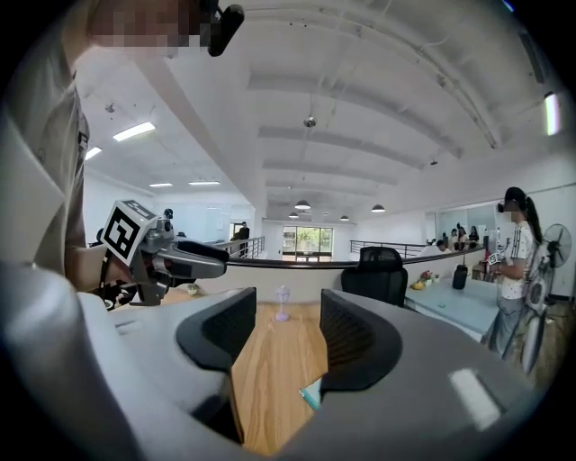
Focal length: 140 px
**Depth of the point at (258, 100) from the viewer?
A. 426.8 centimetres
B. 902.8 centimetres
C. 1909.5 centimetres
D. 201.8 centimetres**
D

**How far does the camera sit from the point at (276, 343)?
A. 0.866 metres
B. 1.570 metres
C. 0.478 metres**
C

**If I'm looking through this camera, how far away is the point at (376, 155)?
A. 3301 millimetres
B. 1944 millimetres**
A

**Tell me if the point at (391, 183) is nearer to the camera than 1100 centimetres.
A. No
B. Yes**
B

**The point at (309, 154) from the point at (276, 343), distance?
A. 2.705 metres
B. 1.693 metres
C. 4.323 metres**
C

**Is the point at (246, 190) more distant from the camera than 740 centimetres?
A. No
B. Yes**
A

